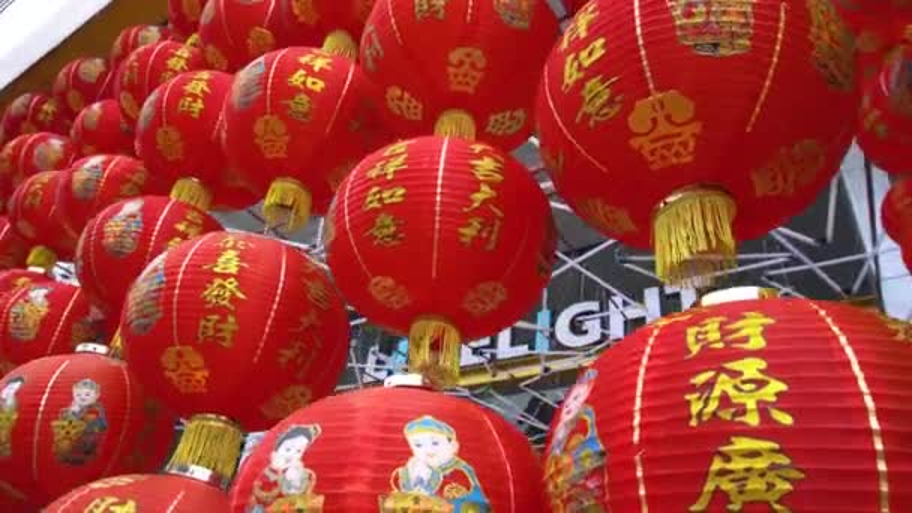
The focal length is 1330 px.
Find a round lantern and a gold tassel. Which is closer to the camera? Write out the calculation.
Round lantern: at (443, 245), depth ≈ 178.3 cm
Gold tassel: at (693, 236), depth ≈ 155.2 cm
Depths: 155.2 < 178.3
Closer to the camera: gold tassel
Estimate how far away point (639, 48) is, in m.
1.546
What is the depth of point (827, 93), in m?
1.561
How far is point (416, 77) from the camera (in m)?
2.037
